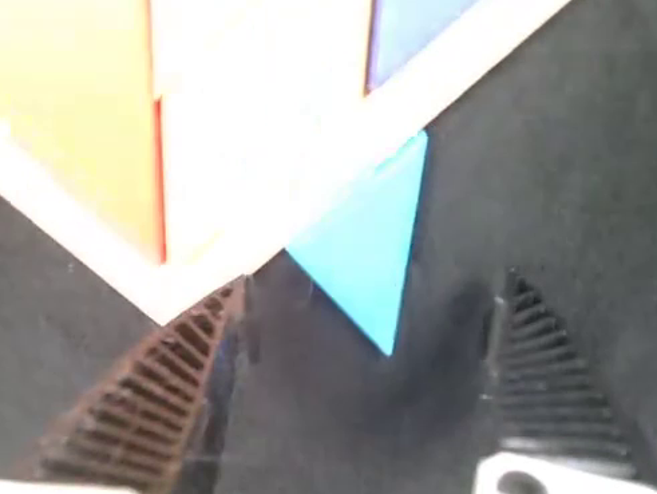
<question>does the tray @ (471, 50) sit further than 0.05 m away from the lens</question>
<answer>Yes</answer>
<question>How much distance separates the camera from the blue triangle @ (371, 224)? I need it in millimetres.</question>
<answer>126 mm</answer>
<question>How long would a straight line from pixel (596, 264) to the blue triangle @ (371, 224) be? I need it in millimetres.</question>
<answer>56 mm</answer>
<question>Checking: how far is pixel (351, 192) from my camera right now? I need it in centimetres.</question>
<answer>12.3 cm</answer>
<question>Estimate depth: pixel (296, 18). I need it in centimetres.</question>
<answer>10.8 cm</answer>
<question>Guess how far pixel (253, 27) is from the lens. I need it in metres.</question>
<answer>0.108 m</answer>
